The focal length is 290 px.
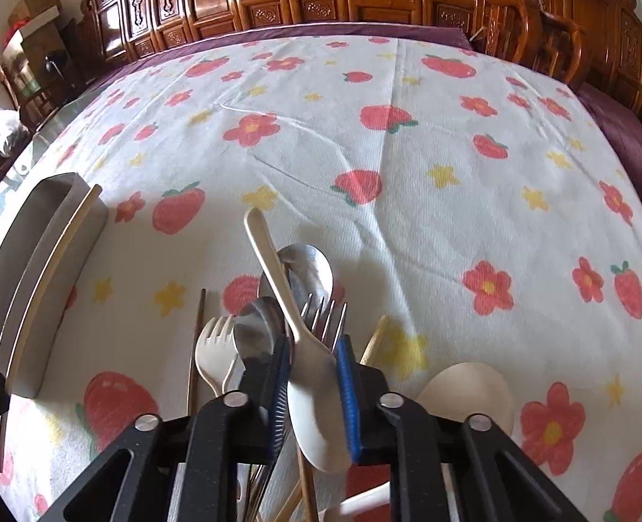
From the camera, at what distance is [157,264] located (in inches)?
7.33

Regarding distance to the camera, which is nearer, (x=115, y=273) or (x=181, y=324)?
(x=181, y=324)

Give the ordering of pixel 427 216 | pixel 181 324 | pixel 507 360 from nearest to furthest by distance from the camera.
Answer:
pixel 507 360
pixel 181 324
pixel 427 216

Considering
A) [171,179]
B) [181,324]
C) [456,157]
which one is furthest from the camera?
[171,179]

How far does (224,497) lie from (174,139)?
0.32 metres

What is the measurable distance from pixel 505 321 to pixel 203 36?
4.749ft

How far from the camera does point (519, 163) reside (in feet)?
0.67

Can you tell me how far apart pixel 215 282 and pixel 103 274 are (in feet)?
0.37

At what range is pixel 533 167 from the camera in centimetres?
20.1

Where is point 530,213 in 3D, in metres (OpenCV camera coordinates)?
(0.158, -0.038, 0.177)

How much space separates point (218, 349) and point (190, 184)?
15.4cm

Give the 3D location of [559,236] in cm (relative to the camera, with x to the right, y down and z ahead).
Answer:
(18.0, -2.0, 16.5)

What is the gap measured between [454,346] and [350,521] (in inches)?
4.19

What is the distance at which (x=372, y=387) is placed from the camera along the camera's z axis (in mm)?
86

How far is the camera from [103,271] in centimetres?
19.0

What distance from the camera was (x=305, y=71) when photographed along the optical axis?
0.32m

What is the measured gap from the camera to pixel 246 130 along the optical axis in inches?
10.01

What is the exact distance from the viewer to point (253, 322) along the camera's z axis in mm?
137

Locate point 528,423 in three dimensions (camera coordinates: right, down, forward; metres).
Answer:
(0.115, 0.087, 0.110)

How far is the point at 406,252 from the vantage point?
17.1 centimetres

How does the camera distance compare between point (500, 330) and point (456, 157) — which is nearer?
point (500, 330)

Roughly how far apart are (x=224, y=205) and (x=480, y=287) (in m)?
0.18

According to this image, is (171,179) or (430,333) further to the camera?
(171,179)
